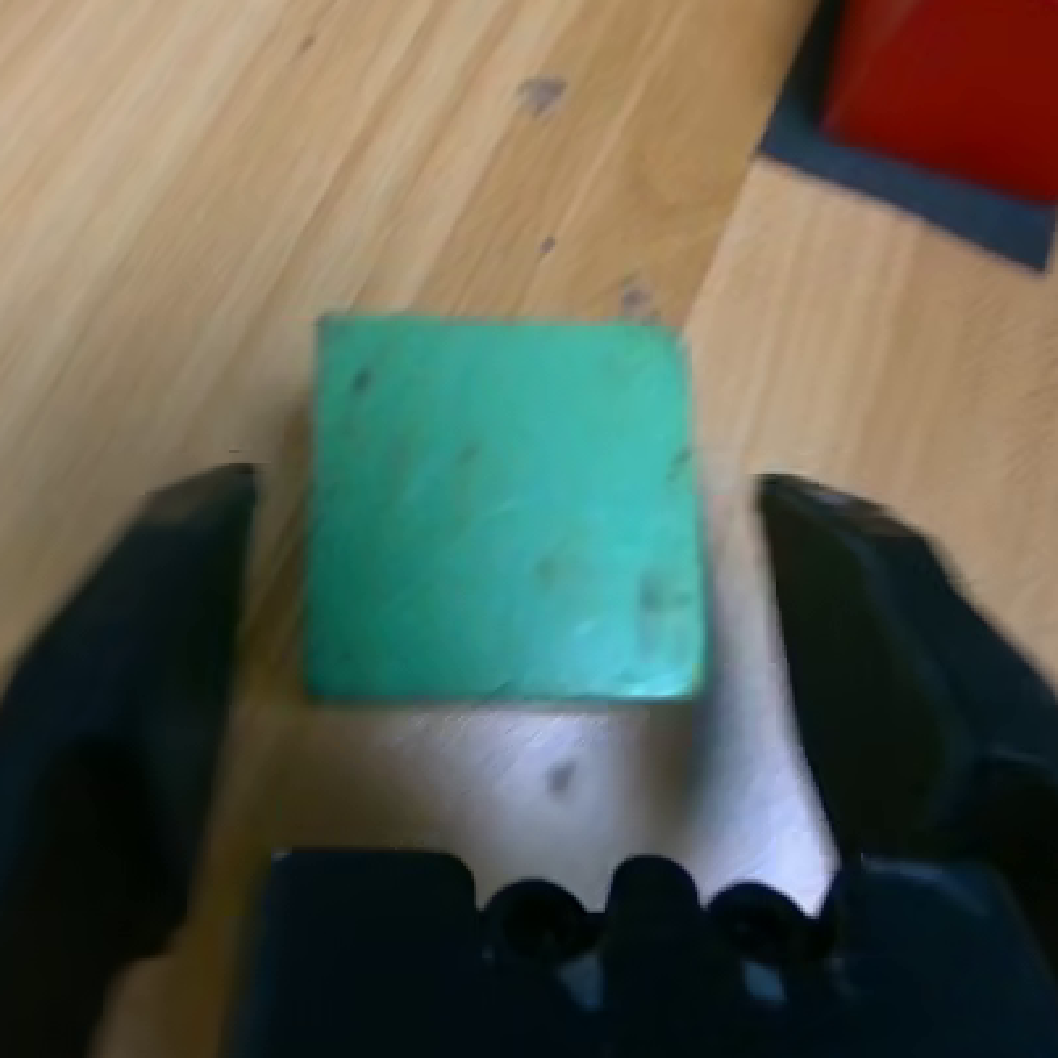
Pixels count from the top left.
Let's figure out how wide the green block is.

~3.9cm

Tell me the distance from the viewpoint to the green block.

~10.4cm

